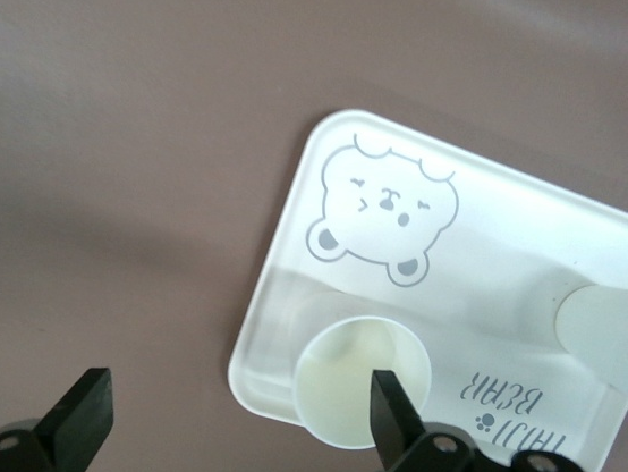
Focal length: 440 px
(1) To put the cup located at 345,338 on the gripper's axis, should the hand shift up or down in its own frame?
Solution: Down
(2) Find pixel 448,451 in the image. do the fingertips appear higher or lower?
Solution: Higher
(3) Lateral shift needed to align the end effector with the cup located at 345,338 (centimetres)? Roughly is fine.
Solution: Right: 6 centimetres
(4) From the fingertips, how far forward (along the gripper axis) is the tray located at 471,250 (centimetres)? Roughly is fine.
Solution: 16 centimetres
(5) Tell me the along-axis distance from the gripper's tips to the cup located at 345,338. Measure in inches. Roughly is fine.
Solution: 6 inches
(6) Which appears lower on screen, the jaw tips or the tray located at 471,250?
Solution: The jaw tips
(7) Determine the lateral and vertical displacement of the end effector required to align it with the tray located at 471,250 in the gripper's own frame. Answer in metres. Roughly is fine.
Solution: Right: 0.16 metres and up: 0.03 metres
